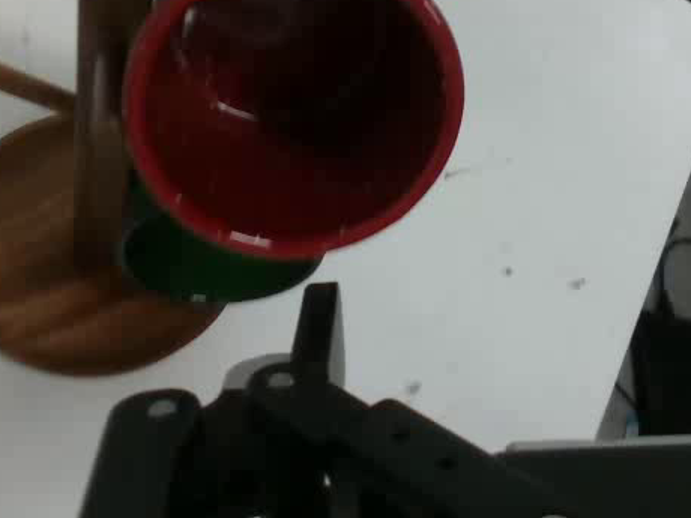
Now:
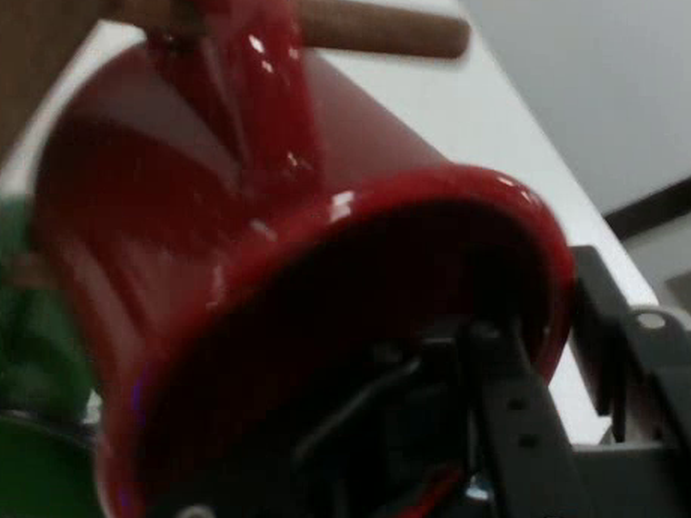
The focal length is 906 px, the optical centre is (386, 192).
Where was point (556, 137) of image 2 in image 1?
out of view
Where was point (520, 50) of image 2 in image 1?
out of view
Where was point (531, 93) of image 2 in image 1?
out of view
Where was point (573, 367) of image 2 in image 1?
[657, 100]
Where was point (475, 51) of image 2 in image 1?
out of view
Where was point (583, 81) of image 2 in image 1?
out of view
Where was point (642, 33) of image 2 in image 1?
out of view
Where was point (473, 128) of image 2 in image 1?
out of view
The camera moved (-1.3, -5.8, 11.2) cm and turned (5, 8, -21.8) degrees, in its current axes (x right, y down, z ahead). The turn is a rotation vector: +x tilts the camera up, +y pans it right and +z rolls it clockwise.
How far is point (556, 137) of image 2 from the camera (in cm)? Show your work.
Match in image 1: out of view, so can't triangulate
Depth ≈ 110.3 cm
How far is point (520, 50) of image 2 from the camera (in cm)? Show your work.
Match in image 1: out of view, so can't triangulate
Depth ≈ 106.0 cm
